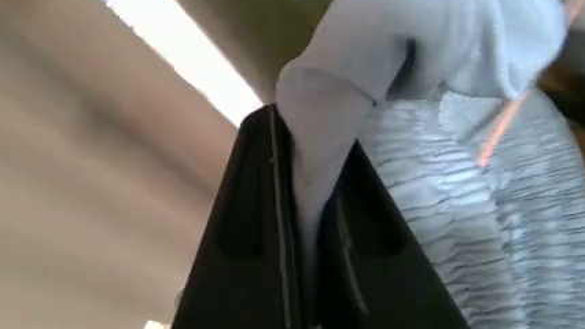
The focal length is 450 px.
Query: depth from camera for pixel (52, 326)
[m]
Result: 1.05 m, roughly.
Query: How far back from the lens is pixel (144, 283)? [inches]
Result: 45 in or so.
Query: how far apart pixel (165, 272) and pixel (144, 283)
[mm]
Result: Roughly 57 mm in a straight line.
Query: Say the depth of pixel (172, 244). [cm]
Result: The depth is 112 cm.
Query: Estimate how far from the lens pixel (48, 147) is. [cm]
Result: Roughly 79 cm from the viewpoint.
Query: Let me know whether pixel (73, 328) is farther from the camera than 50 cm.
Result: Yes.
